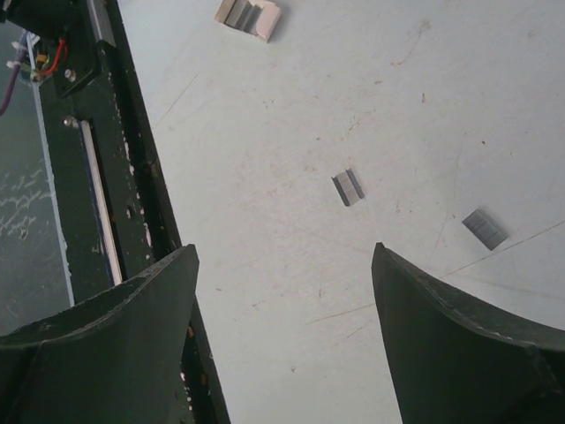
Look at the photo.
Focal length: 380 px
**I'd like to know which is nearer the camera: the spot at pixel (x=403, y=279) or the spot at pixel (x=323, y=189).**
The spot at pixel (x=403, y=279).

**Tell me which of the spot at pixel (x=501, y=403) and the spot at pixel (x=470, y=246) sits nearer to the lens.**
The spot at pixel (x=501, y=403).

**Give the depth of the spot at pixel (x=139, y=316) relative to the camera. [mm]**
About 92 mm.

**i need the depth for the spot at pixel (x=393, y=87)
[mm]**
About 288 mm.

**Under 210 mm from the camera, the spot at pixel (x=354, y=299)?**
No.

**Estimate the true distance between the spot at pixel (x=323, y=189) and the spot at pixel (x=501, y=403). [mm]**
About 247 mm.

